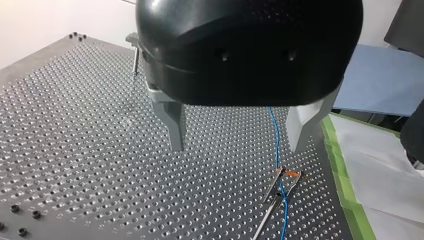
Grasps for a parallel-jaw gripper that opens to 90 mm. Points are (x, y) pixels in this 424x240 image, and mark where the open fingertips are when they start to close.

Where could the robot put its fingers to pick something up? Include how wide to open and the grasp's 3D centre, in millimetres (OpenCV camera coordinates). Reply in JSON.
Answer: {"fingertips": [[270, 175], [284, 186]], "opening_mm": 30, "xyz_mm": [113, 94, 555]}

